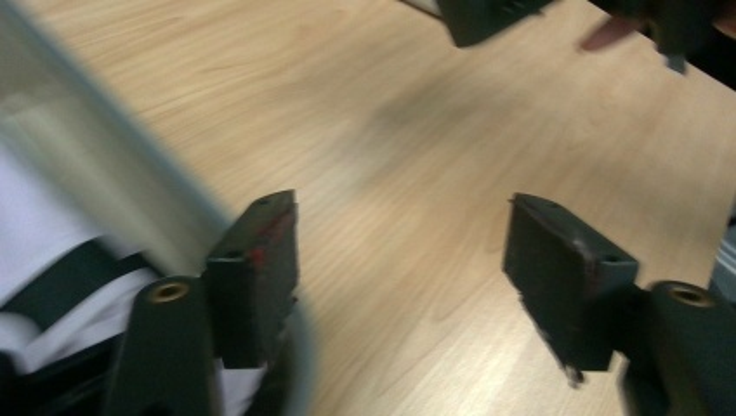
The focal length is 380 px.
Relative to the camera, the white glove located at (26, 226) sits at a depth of 5 inches.
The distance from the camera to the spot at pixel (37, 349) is 4 inches.
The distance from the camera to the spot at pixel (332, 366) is 7 inches.
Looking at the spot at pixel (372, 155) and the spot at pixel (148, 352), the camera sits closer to the spot at pixel (148, 352).
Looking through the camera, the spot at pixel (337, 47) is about 12 inches away.
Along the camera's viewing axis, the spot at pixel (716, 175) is 12 inches out.
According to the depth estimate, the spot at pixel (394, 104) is 11 inches from the camera.
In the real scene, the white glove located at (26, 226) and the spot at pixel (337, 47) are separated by 10 inches, point to point.
